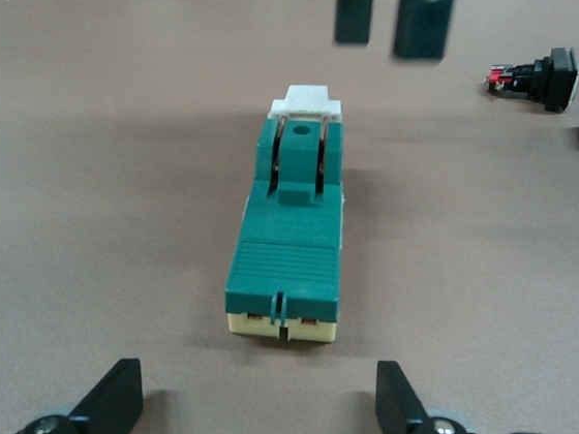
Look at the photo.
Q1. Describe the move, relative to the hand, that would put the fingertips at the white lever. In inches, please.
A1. Right by 0.8 in / up by 5.0 in / forward by 2.5 in.

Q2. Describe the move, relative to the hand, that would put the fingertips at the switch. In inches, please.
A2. Right by 0.4 in / up by 2.3 in / forward by 0.3 in.

